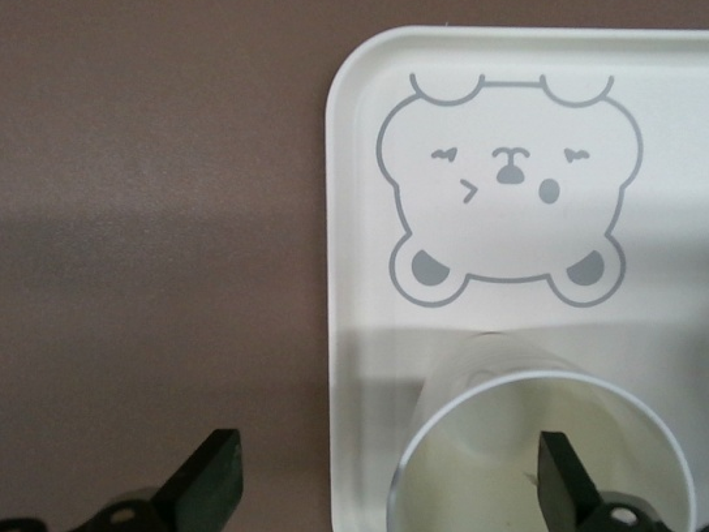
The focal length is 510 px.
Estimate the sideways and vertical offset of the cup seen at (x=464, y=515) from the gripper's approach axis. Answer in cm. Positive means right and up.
2.6, -2.8

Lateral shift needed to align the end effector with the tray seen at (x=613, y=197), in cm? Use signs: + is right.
8.6

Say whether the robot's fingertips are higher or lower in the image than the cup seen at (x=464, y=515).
higher

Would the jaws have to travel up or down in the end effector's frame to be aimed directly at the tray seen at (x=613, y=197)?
up

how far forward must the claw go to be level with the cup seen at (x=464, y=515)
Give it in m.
0.014

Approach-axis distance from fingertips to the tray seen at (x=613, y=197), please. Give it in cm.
4.3

